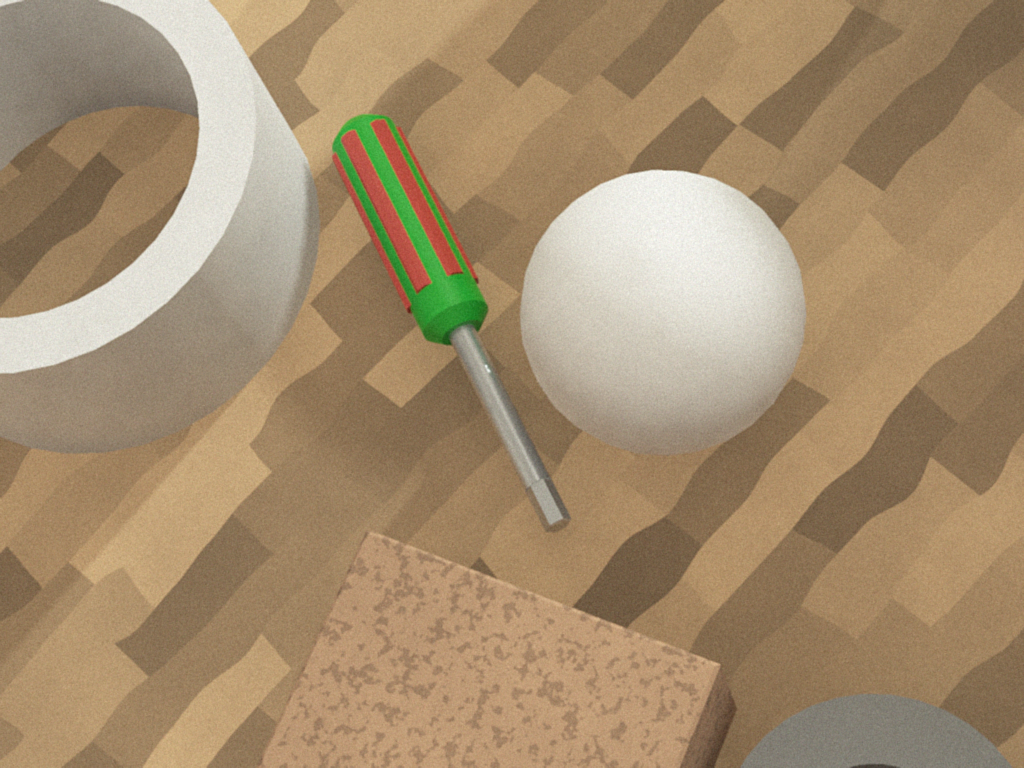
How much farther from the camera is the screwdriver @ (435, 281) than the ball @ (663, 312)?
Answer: around 2.1 inches
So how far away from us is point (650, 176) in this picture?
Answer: around 14.8 inches
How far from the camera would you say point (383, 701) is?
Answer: around 14.1 inches
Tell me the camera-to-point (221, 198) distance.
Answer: around 15.5 inches
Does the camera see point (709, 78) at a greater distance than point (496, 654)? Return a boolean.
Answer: true
